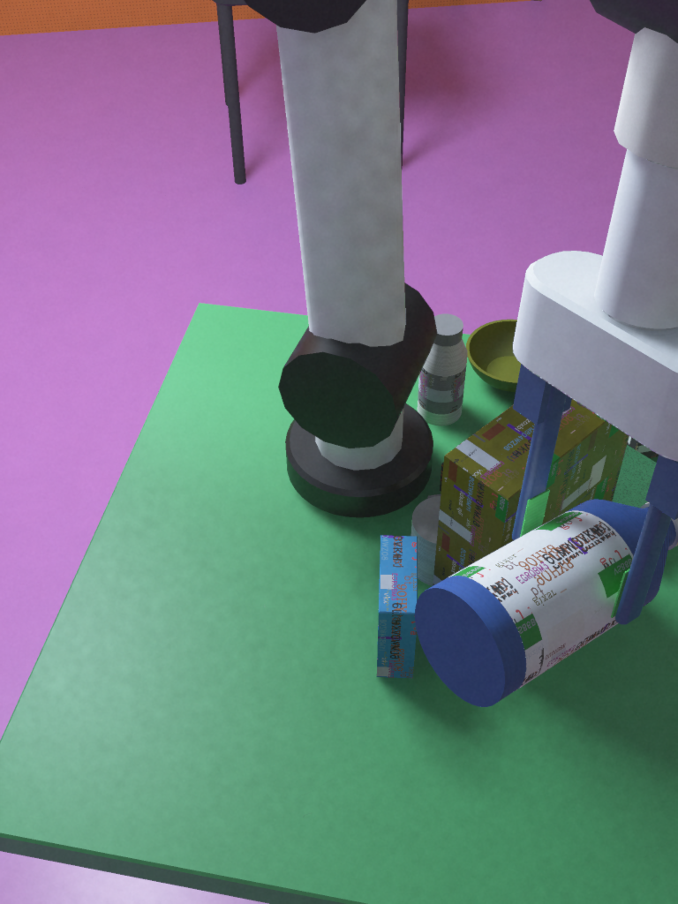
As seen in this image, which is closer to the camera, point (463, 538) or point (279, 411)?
point (463, 538)

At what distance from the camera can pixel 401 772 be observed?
773 millimetres

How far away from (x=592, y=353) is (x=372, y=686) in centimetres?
41.4

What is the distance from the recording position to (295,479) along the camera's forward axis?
947 mm

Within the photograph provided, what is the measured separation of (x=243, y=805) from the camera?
2.484 ft

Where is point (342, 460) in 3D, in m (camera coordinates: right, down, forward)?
(0.003, 0.007, 0.928)

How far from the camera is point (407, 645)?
31.30 inches

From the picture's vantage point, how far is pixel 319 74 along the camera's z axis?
68.0cm

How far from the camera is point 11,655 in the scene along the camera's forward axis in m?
1.666

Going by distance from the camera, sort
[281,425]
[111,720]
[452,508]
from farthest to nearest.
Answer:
1. [281,425]
2. [111,720]
3. [452,508]

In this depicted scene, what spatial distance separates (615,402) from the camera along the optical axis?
48.5 centimetres

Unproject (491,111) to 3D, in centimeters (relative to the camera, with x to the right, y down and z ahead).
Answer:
(39.7, -88.8, 281.2)

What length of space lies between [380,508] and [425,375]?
0.448ft

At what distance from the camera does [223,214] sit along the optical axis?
2.493 meters

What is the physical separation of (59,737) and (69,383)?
4.539 ft

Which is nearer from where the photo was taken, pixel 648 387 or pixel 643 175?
pixel 643 175

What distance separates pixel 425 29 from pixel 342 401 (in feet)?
8.518

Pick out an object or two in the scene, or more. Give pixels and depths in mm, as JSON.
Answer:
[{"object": "bottle", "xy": [532, 600], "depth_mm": 538}]
